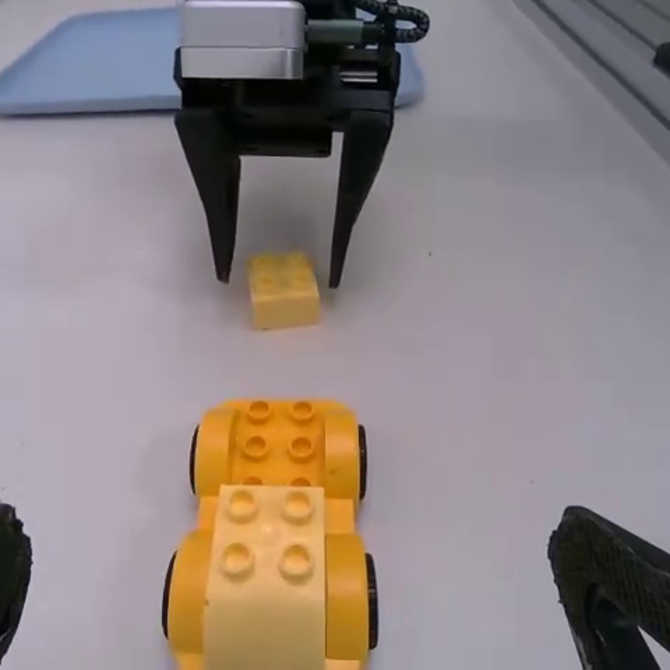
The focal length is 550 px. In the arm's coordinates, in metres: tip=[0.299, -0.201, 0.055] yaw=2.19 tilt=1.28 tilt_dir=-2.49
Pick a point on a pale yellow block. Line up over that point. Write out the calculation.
Pale yellow block: pixel (267, 572)
Going straight down, the gripper lands at: (309, 653)
Offset right in the picture ≈ -0.010 m
Offset up in the picture ≈ 0.017 m
Picture right, in the arm's axes = (cos(yaw), sin(yaw)) = (cos(2.19), sin(2.19)) = (-0.580, 0.814)
Picture up, in the arm's axes = (-sin(yaw), cos(yaw)) = (-0.814, -0.580)
Move = offset right * picture right + offset up * picture up = -0.010 * (-0.580, 0.814) + 0.017 * (-0.814, -0.580) = (-0.008, -0.018) m
Goal = tip + move = (0.299, -0.201) + (-0.008, -0.018) = (0.291, -0.219) m
Distance to move = sqrt((-0.008)^2 + (-0.018)^2) = 0.01970 m
Lined up to begin with (within 0.02 m)? 0.01970 < 0.02, so yes
